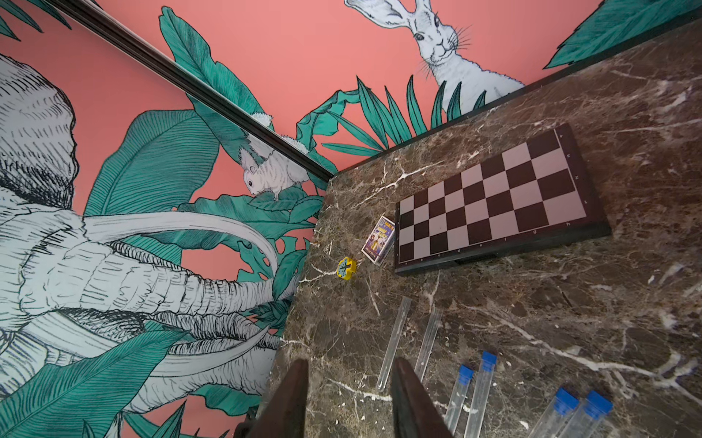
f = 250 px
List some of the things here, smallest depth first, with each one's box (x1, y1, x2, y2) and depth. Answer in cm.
clear glass tube: [559, 391, 613, 438], 22.9 cm
clear glass tube: [529, 388, 578, 438], 24.7 cm
clear glass tube: [464, 352, 497, 438], 30.5 cm
folded chess board: [395, 124, 611, 273], 31.1 cm
clear glass tube: [444, 365, 473, 435], 31.4 cm
clear glass tube: [414, 307, 442, 381], 38.2 cm
small card box: [362, 216, 395, 265], 52.1 cm
small yellow toy: [336, 257, 357, 280], 58.1 cm

